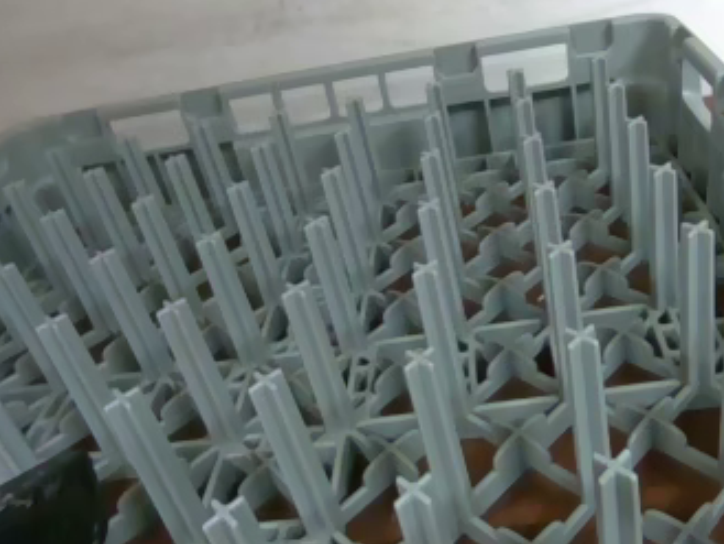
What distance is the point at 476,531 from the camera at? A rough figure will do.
27 centimeters
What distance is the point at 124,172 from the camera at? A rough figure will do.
57 centimeters
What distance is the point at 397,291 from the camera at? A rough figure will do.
42 centimeters
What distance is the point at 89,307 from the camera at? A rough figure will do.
44 centimeters
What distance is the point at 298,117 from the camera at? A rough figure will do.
54 centimeters
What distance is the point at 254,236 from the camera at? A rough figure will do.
43 centimeters
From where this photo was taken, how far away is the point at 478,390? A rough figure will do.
33 centimeters
